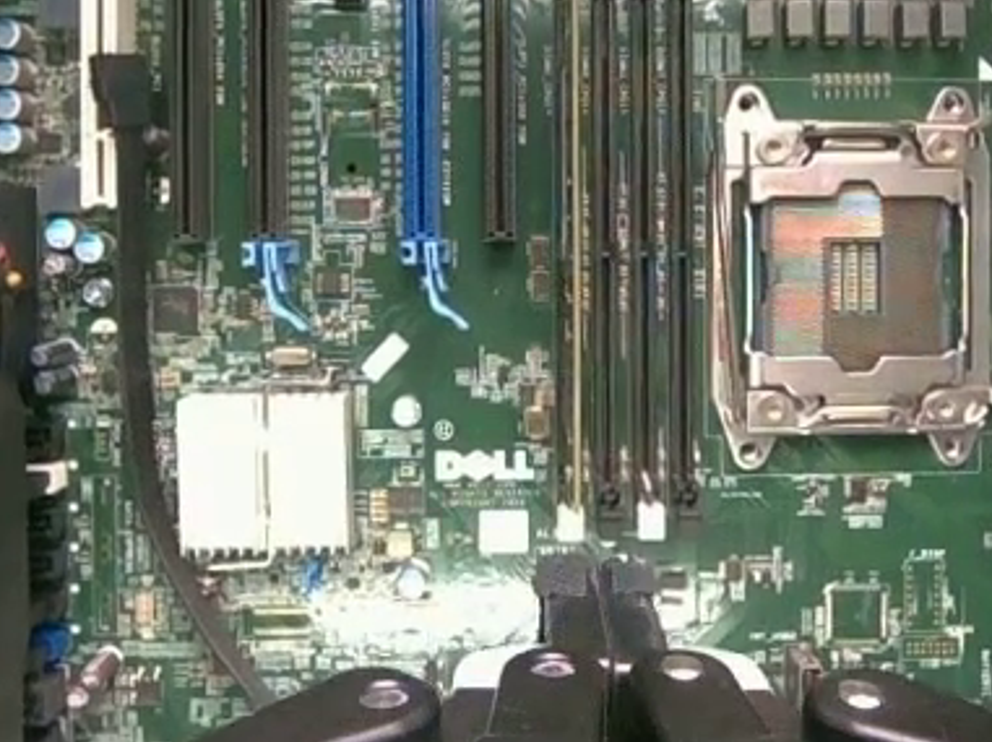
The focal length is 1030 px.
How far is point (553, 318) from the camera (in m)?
0.28
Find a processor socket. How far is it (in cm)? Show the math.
Location: (850, 287)
Endpoints: (851, 124), (855, 434)
Size in pixels = √((855 - 851)² + (434 - 124)²) = 310 px
Actual size ≈ 8.3 cm
Distance from the camera = focal length × actual size / size in pixels = 1030 × 8.3 / 310 = 27.6 cm
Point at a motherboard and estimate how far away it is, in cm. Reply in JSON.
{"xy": [602, 217], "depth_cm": 27.5}
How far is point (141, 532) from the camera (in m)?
0.28
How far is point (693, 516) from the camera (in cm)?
26.9
